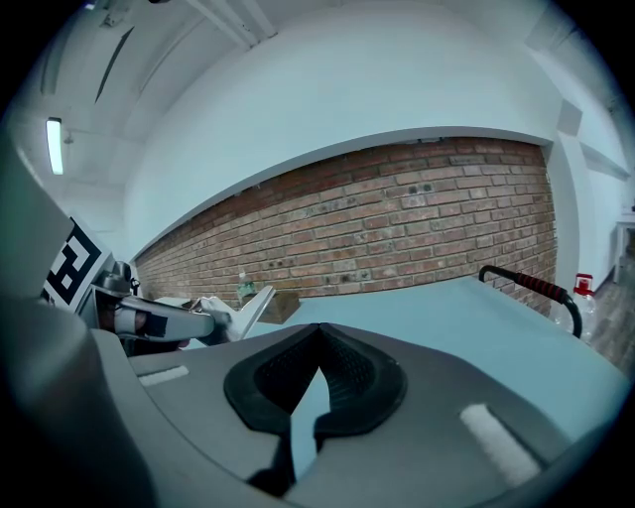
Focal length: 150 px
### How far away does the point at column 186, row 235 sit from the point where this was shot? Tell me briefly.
The depth of the point at column 186, row 235 is 1038 mm.

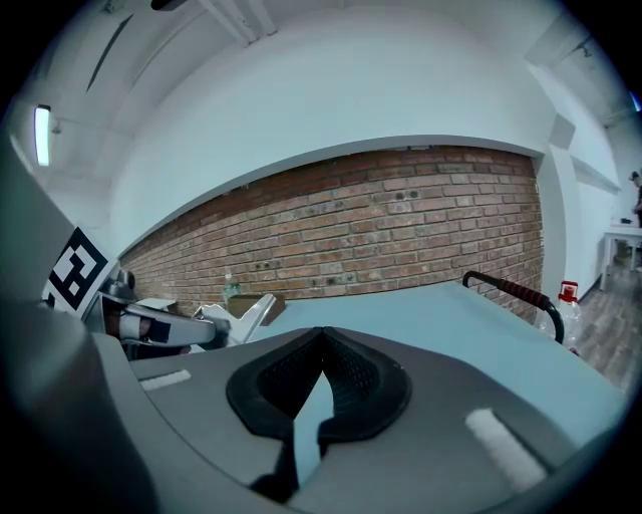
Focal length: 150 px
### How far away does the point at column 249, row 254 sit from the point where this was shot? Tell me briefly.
The depth of the point at column 249, row 254 is 800 mm.

